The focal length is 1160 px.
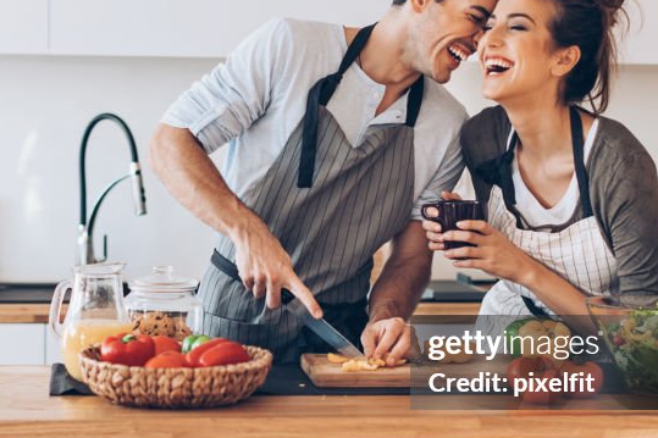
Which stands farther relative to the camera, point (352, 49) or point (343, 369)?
point (352, 49)

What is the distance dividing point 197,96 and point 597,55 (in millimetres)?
843

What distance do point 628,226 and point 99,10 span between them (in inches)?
62.1

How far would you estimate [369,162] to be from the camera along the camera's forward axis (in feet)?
8.04

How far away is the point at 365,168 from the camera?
2452 millimetres

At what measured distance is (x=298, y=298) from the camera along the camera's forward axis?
7.29 feet

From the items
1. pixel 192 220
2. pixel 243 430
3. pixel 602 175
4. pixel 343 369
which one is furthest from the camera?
pixel 192 220

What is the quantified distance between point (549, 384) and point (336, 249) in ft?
2.65

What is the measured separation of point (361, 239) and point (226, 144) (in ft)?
1.60

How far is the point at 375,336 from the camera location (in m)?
2.09

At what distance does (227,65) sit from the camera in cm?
253

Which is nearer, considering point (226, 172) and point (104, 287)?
point (104, 287)

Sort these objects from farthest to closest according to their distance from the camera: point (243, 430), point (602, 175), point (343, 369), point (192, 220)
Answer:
point (192, 220)
point (602, 175)
point (343, 369)
point (243, 430)

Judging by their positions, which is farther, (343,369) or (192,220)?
(192,220)

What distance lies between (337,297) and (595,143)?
64 centimetres

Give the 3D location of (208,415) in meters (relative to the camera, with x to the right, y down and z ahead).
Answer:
(-0.17, 0.28, 1.65)

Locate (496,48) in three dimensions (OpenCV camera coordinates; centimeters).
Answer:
(33, -34, 230)

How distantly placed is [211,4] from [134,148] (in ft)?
1.48

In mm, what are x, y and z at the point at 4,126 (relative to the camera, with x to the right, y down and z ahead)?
(-1004, -287, 3542)

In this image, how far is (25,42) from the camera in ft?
10.2

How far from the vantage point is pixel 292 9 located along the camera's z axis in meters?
3.18

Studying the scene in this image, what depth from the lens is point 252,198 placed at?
253 centimetres

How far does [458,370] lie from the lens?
71.7 inches
